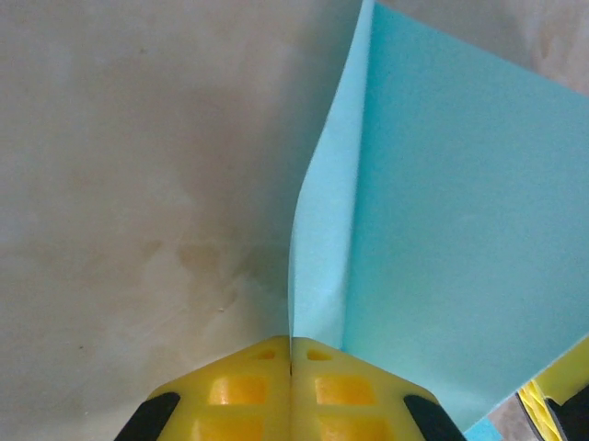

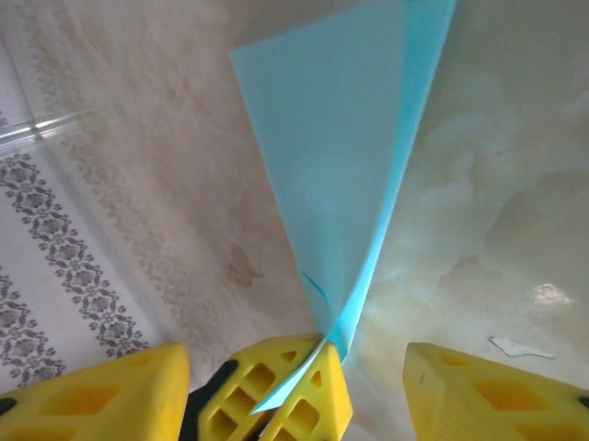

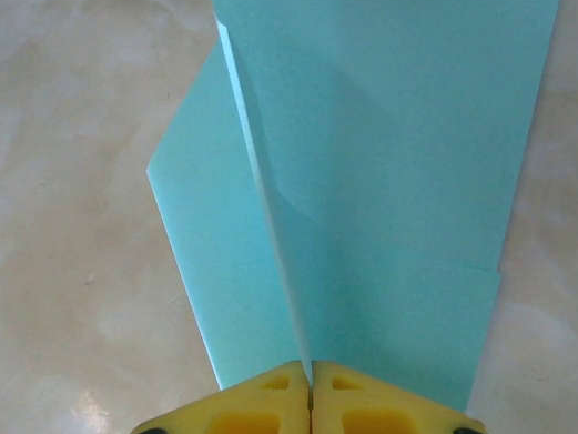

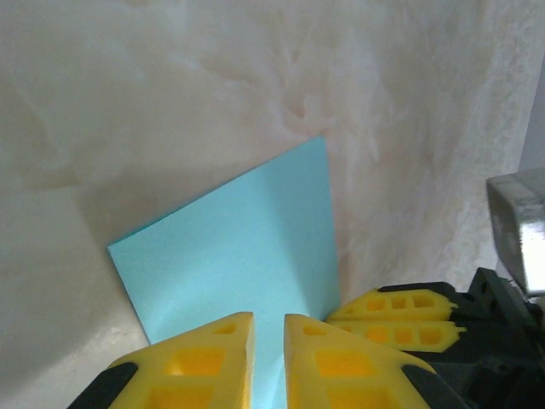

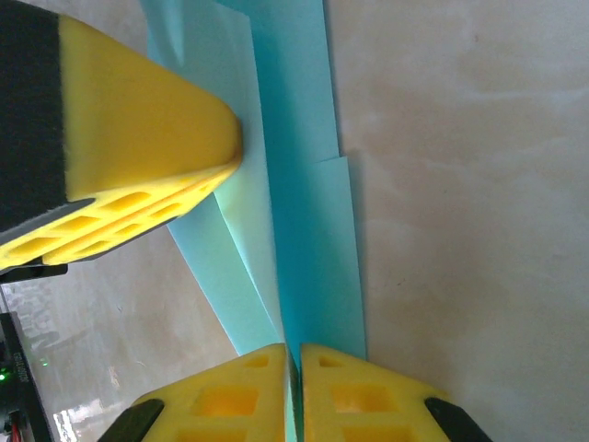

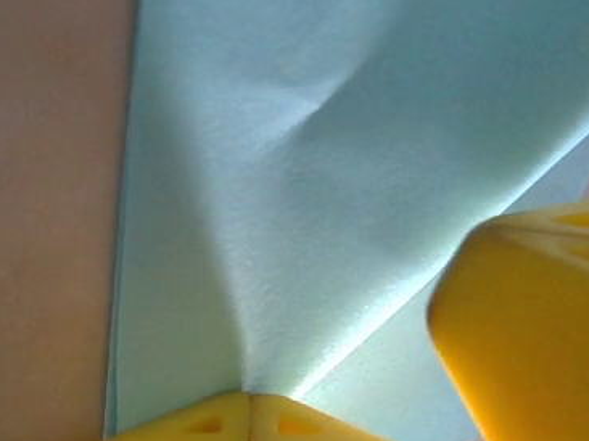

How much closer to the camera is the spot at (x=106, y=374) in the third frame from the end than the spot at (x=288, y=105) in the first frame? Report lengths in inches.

0.9 inches

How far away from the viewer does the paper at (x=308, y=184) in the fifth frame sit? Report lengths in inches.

3.7 inches

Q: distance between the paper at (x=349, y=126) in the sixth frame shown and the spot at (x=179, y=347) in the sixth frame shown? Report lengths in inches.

1.4 inches

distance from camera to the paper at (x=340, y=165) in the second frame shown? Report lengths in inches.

4.6 inches

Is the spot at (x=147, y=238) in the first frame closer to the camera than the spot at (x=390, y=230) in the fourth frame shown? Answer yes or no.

yes

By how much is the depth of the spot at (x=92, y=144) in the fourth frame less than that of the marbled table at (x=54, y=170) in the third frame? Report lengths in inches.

2.1 inches

